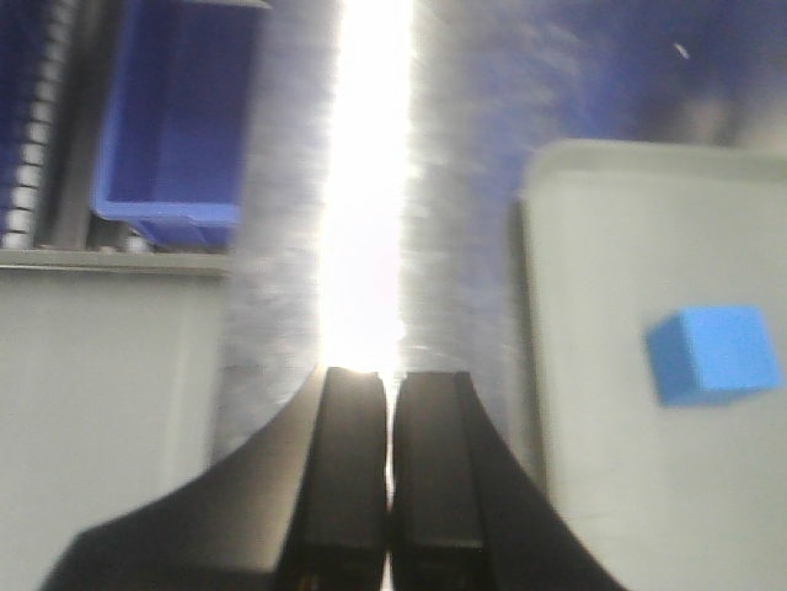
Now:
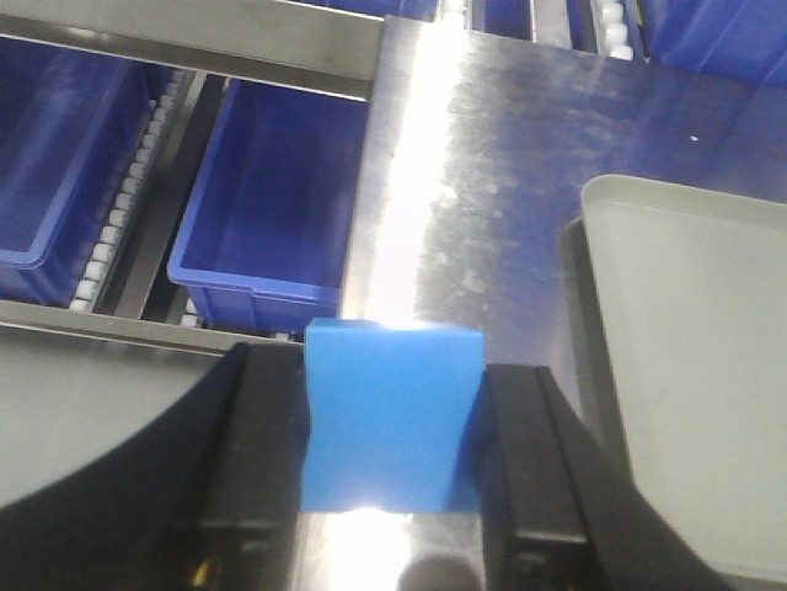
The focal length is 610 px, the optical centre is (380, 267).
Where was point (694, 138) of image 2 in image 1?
[678, 47]
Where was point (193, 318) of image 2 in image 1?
[141, 240]
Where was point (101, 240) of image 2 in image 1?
[23, 163]
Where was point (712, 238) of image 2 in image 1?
[690, 210]
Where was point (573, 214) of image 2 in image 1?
[523, 195]
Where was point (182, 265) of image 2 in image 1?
[110, 198]
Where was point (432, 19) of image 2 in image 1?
out of view
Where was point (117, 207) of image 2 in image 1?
[34, 119]
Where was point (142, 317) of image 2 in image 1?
[85, 245]
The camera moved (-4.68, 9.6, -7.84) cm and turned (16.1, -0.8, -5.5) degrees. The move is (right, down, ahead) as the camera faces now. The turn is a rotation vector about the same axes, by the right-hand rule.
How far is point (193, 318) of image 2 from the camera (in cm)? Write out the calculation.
In image 1: (141, 240)
Lens distortion: small
Without the rotation = (141, 240) rotated by (-16.1, 0.8, 5.5) degrees = (141, 390)
Parallax in y = 390 − 318 = 72 px
Pixels from centre = 390 − 267 = 123 px
Depth = (focal length × move down − pixels from centre × move ahead) / parallax = (610 × 9.6 − 123 × (-7.84)) / 72 = (5856 − (-964.32)) / 72 = 6820.32 / 72 = 94.7 cm
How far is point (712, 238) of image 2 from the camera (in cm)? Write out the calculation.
In image 1: (690, 210)
Lens distortion: small
Without the rotation = (690, 210) rotated by (-16.1, 0.8, 5.5) degrees = (703, 415)
Parallax in y = 415 − 238 = 177 px
Pixels from centre = 415 − 267 = 148 px
Depth = (focal length × move down − pixels from centre × move ahead) / parallax = (610 × 9.6 − 148 × (-7.84)) / 177 = (5856 − (-1160.32)) / 177 = 7016.32 / 177 = 39.6 cm
